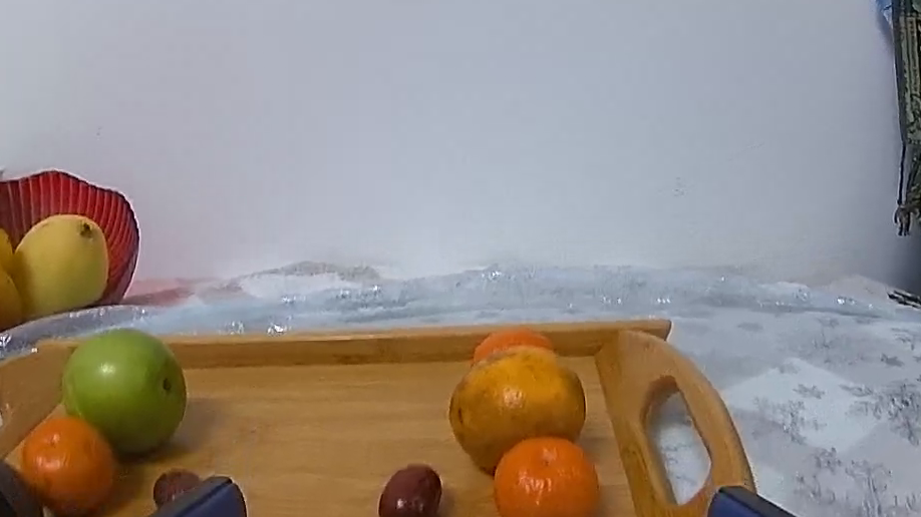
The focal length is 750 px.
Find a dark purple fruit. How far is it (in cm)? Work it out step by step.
Pixel: (412, 497)
Endpoints: (379, 501), (441, 501)
Apparent size = 441 - 379 = 62 px
True size ≈ 2.2 cm
Distance = focal length * true size / apparent size = 750 * 2.2 / 62 = 26.6 cm
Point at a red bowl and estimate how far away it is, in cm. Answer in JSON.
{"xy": [16, 202], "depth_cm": 58.3}
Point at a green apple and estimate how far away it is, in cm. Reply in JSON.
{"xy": [122, 379], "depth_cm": 29.4}
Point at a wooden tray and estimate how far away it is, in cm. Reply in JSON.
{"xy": [312, 425], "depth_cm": 34.0}
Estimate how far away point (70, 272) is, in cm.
46.3
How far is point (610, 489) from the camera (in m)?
0.281
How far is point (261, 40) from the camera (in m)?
0.652
